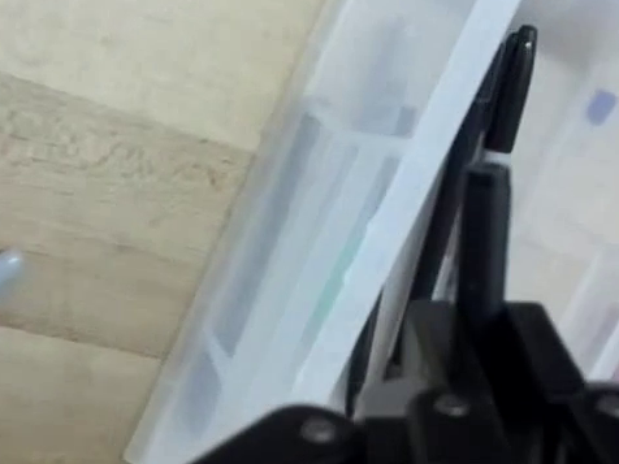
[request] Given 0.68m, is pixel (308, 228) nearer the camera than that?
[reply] Yes
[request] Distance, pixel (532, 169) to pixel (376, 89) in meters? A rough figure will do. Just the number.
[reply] 0.13
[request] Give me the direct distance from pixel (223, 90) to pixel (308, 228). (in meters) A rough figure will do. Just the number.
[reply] 0.07
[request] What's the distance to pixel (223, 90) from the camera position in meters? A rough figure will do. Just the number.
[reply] 0.36
